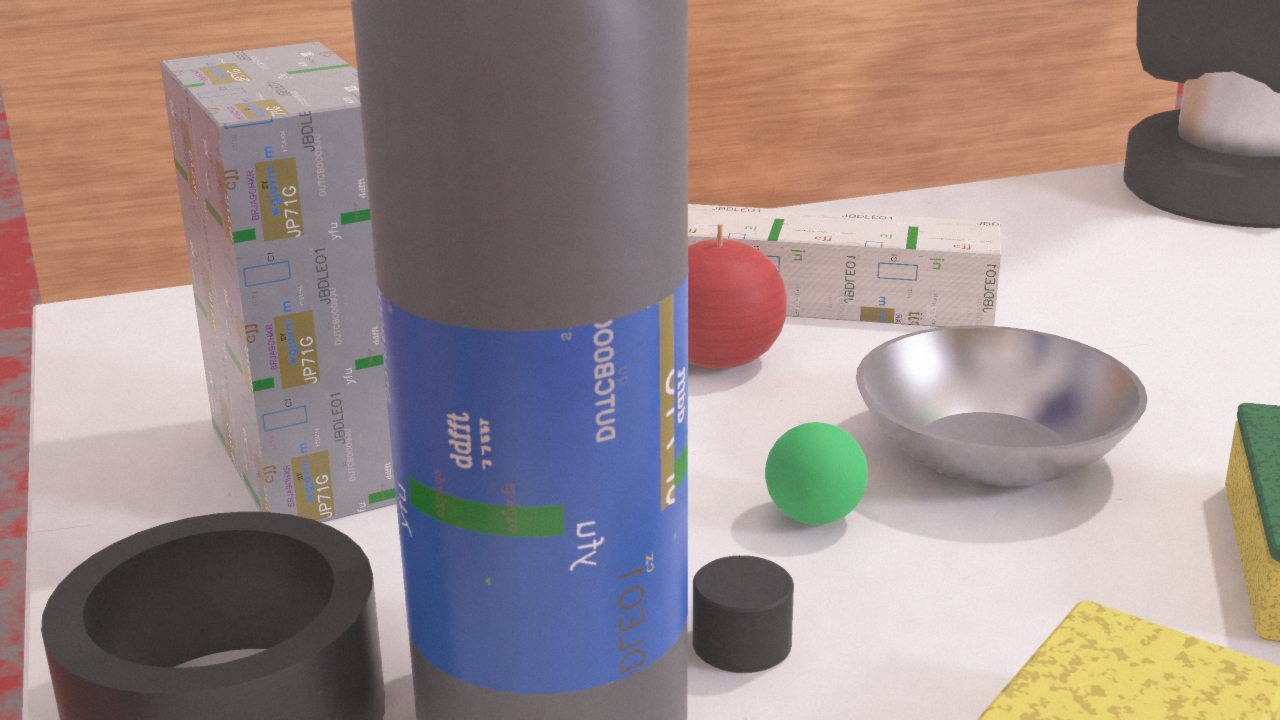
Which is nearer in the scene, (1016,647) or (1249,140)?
(1016,647)

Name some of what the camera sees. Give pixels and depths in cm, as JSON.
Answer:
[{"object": "ball", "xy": [816, 473], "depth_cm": 58.7}, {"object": "cylinder", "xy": [742, 613], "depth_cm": 51.3}]

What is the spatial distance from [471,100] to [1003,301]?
1.604 feet

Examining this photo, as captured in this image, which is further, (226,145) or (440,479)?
(226,145)

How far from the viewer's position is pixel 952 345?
0.695 metres

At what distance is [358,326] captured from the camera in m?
0.590

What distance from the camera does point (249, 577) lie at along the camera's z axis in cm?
52.8

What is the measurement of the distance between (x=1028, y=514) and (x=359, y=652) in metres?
0.278

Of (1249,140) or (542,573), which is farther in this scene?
(1249,140)

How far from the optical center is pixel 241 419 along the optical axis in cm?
61.7

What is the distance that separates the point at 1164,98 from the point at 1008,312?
1.850 feet

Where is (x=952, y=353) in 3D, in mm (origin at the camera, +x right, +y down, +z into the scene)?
(139, -3, 695)

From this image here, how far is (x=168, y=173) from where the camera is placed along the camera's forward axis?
1032mm

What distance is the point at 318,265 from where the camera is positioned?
1.881 ft

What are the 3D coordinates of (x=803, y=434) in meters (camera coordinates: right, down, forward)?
(0.062, 0.028, 0.596)

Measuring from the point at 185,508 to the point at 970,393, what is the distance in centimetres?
33.8

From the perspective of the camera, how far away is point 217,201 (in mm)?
567

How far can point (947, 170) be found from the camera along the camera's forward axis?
1.229 m
